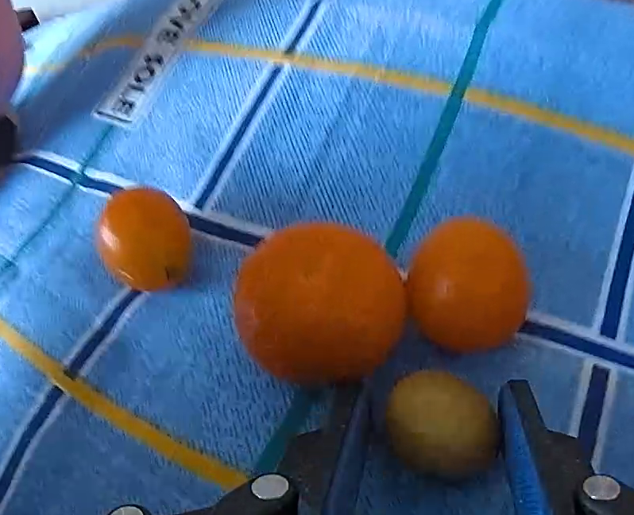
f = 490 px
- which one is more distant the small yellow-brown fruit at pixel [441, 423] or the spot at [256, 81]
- the spot at [256, 81]
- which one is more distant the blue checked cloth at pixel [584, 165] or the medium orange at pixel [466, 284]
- the blue checked cloth
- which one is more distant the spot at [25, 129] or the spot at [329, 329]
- the spot at [25, 129]
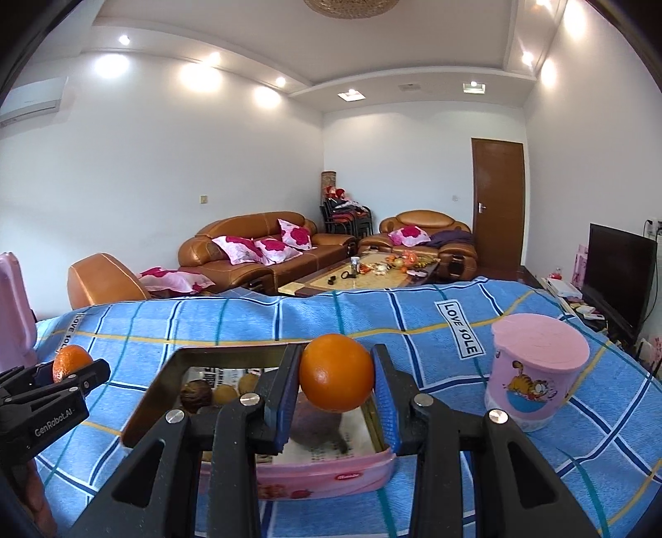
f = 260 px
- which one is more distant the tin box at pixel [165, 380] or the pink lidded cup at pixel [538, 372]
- the tin box
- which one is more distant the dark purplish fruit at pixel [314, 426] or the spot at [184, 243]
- the spot at [184, 243]
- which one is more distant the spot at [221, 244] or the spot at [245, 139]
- the spot at [245, 139]
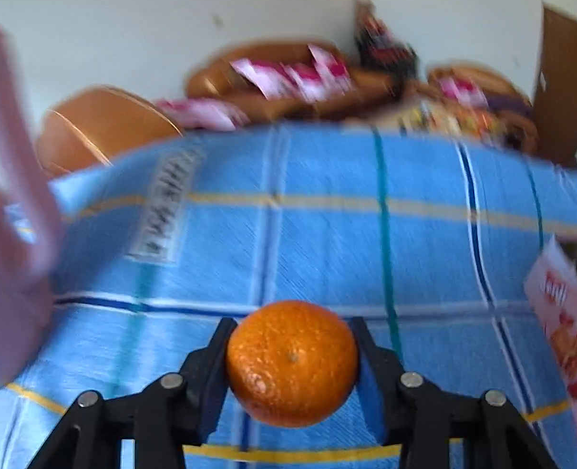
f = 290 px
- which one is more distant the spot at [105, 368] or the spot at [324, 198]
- the spot at [324, 198]
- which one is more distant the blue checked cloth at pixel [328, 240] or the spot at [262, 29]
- the spot at [262, 29]
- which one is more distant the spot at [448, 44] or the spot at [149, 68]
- the spot at [448, 44]
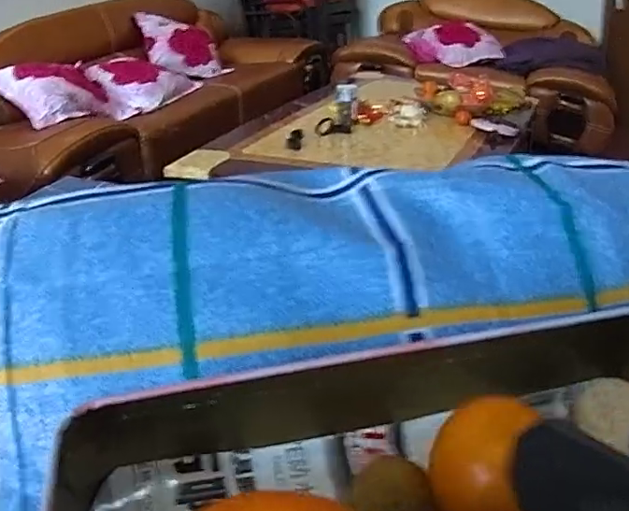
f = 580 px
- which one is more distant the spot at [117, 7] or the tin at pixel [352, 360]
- the spot at [117, 7]
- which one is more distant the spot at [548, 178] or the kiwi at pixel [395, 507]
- the spot at [548, 178]
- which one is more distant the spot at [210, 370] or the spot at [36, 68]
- the spot at [36, 68]
